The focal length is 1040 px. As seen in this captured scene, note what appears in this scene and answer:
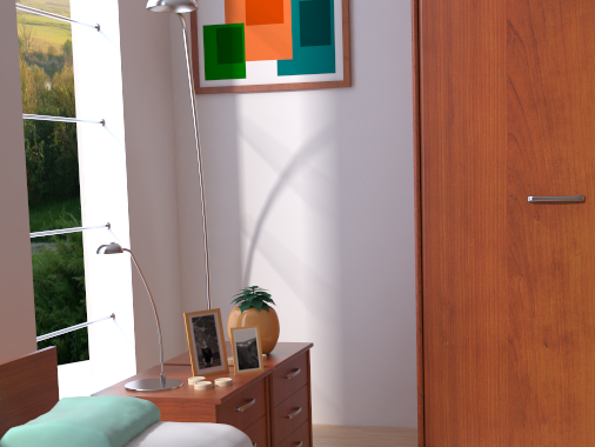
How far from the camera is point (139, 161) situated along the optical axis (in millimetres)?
3944

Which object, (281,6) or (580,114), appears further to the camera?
(281,6)

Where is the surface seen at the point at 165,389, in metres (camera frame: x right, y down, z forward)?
(-0.36, 0.45, 2.84)

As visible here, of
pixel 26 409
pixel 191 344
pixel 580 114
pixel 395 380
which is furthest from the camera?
pixel 395 380

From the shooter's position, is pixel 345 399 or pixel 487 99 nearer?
pixel 487 99

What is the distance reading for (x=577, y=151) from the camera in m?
3.38

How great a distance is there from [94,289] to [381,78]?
4.42 feet

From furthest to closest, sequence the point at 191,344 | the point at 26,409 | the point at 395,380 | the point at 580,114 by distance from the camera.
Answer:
1. the point at 395,380
2. the point at 580,114
3. the point at 191,344
4. the point at 26,409

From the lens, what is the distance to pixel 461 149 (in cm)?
349

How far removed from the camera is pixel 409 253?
159 inches

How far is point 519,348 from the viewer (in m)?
3.47

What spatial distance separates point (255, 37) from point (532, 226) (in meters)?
1.39

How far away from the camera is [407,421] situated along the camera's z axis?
160 inches

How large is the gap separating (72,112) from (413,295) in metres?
2.72

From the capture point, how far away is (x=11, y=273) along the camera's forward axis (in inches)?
121

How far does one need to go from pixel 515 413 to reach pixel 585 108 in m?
1.03

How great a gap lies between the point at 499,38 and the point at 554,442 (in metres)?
1.36

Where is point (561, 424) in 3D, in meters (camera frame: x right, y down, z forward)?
(0.89, 0.67, 3.44)

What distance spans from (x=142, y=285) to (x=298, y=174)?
2.45 ft

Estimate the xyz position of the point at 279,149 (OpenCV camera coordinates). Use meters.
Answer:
(-0.07, -0.29, 4.15)

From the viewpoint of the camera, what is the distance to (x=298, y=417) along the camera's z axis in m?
3.45

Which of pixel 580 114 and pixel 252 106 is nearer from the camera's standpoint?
pixel 580 114

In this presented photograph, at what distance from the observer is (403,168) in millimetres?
4013
